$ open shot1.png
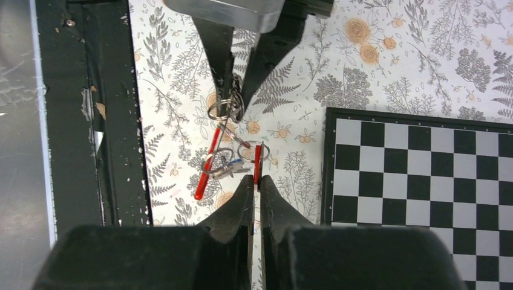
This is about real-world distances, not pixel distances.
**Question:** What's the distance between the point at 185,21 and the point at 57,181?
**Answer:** around 28.3 cm

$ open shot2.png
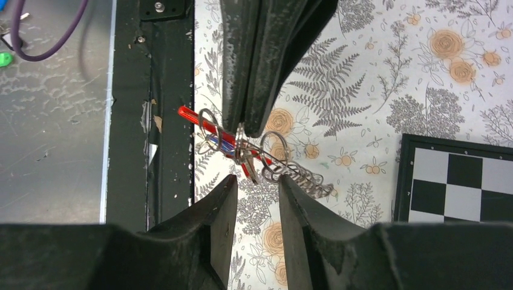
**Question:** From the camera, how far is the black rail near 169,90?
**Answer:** around 36.8 cm

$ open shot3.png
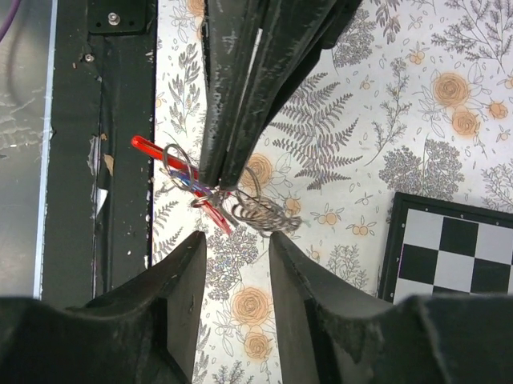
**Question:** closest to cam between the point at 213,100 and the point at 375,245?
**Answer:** the point at 213,100

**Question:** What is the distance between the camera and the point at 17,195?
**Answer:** around 38.1 cm

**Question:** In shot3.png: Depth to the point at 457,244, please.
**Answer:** around 35.6 cm

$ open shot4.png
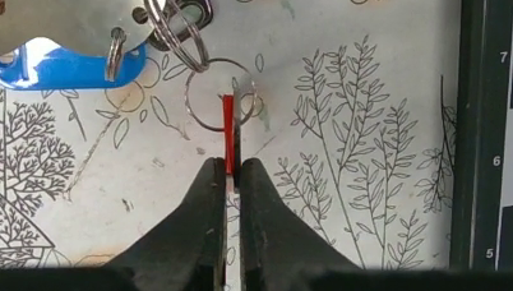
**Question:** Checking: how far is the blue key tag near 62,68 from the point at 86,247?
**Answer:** around 6.7 cm

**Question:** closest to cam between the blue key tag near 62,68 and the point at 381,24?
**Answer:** the blue key tag near 62,68

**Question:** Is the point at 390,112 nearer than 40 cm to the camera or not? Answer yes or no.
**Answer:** yes

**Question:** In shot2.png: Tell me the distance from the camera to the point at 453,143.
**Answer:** around 29.4 cm

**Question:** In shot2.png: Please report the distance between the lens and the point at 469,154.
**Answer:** around 29.1 cm

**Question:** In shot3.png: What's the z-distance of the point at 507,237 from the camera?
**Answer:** around 35.7 cm

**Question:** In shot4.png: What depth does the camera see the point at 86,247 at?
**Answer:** around 19.2 cm

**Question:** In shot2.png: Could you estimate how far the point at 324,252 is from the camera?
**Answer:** around 4.7 cm

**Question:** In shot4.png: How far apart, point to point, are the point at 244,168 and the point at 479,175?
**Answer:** around 9.4 cm

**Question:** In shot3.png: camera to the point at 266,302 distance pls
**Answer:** around 36.9 cm

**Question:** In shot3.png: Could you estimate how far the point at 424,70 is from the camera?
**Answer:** around 39.9 cm

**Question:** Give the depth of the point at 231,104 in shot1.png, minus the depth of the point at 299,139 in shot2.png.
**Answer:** -12.0 cm

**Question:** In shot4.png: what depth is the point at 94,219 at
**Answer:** around 18.9 cm

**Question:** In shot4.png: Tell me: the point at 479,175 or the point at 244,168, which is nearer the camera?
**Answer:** the point at 244,168

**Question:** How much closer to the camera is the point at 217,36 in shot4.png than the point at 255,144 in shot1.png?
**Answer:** 19.9 cm

